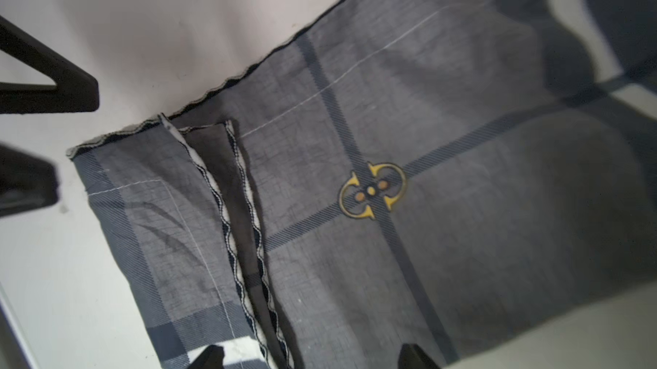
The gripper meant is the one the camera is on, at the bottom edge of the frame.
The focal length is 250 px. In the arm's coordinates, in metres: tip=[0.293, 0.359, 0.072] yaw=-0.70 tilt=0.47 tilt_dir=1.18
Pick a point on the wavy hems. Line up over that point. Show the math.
Wavy hems: at (258, 233)
Spot straight below the gripper: (323, 302)
Error right in the image: about -0.042 m
Error up in the image: about 0.039 m
Image right, in the arm's axes = (cos(yaw), sin(yaw)) = (cos(-0.70), sin(-0.70)) = (0.765, -0.644)
Image up, in the arm's axes = (-sin(yaw), cos(yaw)) = (0.644, 0.765)
Move = error right * image right + error up * image up = -0.042 * (0.765, -0.644) + 0.039 * (0.644, 0.765) = (-0.007, 0.057) m
Goal = tip + move = (0.293, 0.359) + (-0.007, 0.057) = (0.286, 0.416) m
Distance to move = sqrt((-0.007)^2 + 0.057^2) = 0.057 m
Lined up to begin with (within 0.02 m)? 0.057 >= 0.02, so no
